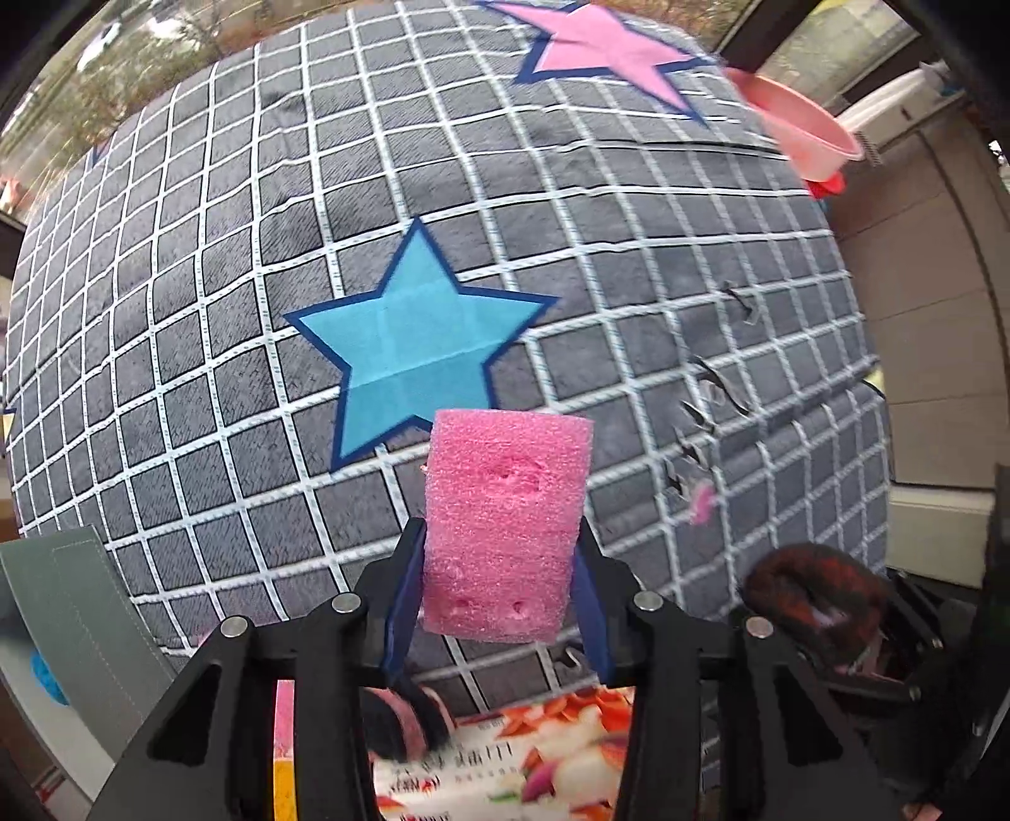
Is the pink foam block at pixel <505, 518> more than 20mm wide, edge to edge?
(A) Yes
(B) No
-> (A) Yes
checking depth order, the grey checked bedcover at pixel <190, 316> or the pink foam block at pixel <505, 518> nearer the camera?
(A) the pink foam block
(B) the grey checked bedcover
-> (A) the pink foam block
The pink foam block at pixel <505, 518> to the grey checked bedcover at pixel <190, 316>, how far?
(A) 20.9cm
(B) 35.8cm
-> (A) 20.9cm
